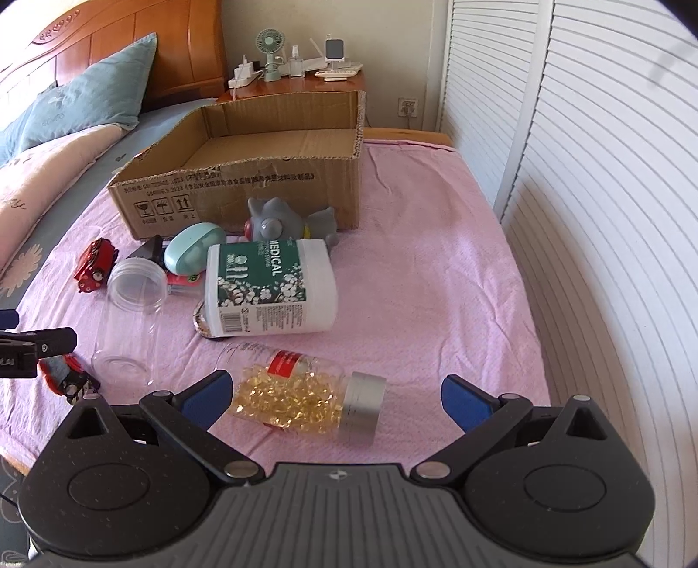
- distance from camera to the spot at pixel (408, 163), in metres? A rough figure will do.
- The spot at pixel (408, 163) has a depth from the camera of 0.39 metres.
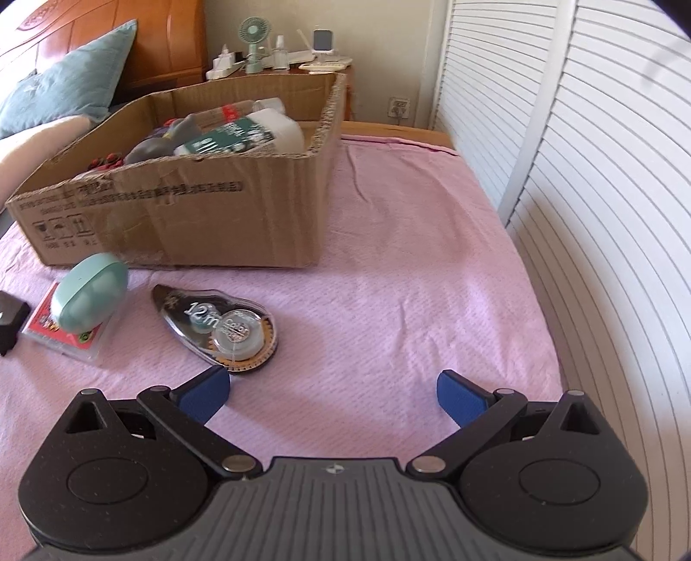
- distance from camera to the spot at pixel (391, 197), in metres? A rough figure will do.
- The spot at pixel (391, 197) has a depth from the camera of 0.25 metres.
